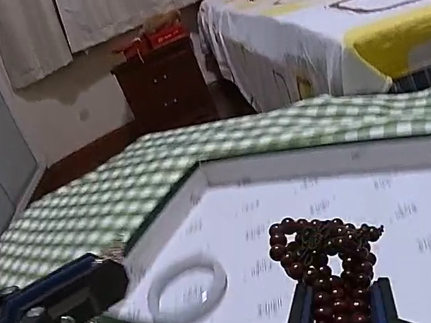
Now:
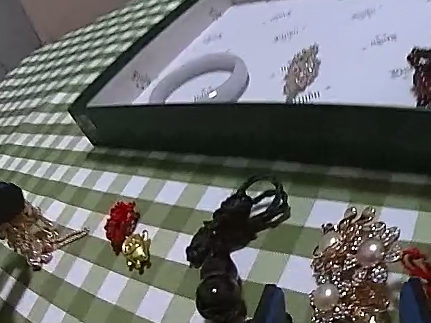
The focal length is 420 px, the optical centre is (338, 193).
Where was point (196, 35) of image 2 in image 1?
[181, 222]
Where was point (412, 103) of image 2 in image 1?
hidden
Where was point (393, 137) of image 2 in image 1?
out of view
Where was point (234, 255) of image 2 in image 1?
out of view
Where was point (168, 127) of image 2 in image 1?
out of view
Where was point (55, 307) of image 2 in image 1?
out of view
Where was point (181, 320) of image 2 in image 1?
out of view
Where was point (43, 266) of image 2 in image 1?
out of view
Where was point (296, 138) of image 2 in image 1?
out of view
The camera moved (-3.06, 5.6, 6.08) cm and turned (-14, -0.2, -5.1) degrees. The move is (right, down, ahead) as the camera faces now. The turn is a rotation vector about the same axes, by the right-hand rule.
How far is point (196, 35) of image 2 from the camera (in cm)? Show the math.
Match in image 1: (181, 222)
Lens distortion: too large to triangulate
Depth ≈ 33.0 cm
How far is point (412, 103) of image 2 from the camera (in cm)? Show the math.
Match in image 1: hidden, so can't triangulate
Depth ≈ 20.7 cm
